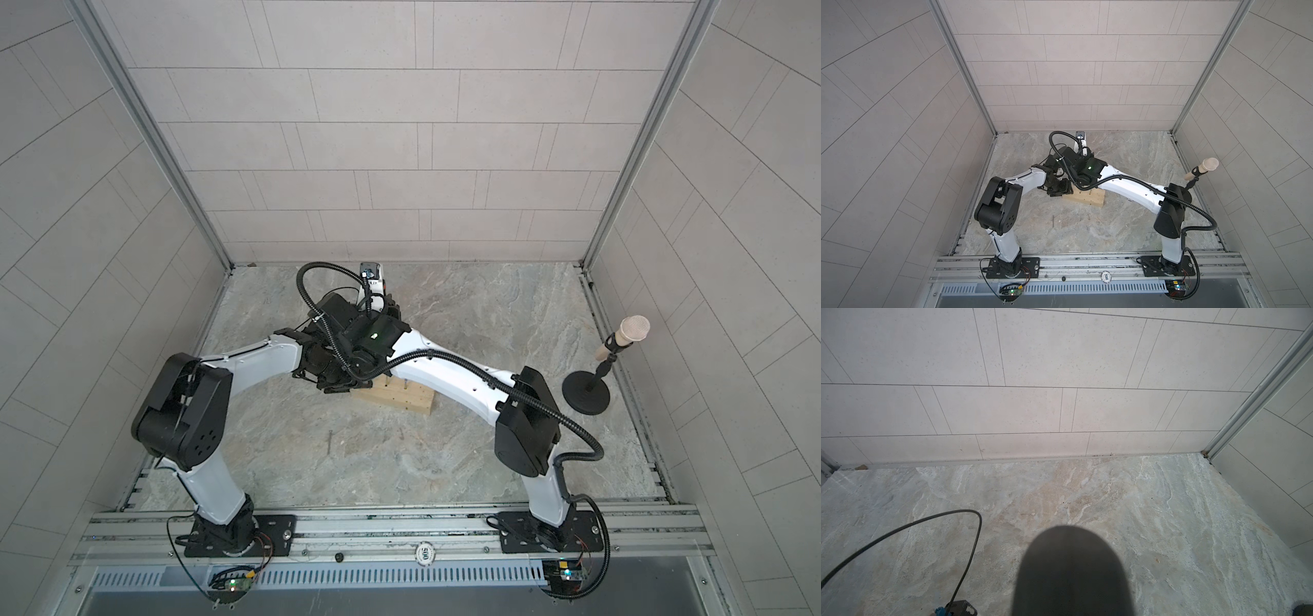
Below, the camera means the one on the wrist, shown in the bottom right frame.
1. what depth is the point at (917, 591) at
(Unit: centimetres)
The point at (917, 591) sits about 30.6 centimetres away.
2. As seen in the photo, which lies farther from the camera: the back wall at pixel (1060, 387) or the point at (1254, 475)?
My answer is the point at (1254, 475).
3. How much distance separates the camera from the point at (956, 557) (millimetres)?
345 millimetres or so.
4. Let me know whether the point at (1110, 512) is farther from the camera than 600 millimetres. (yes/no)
no
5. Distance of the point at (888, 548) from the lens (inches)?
That's 13.6 inches.
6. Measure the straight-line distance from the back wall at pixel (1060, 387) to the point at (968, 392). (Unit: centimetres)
It's about 21.9 centimetres.
